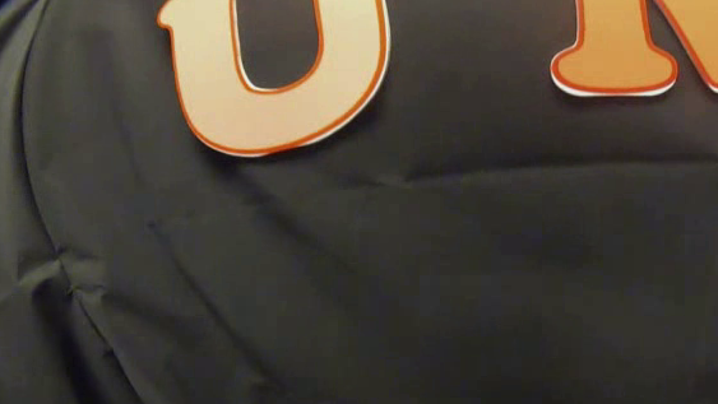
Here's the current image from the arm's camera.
Question: does the camera sit more than 600 millimeters from the spot at (x=281, y=131)
(yes/no)
Answer: No.

Question: does the camera sit more than 200 millimeters from the spot at (x=316, y=65)
(yes/no)
Answer: Yes.

Question: does the camera sit more than 200 millimeters from the spot at (x=406, y=161)
(yes/no)
Answer: Yes.

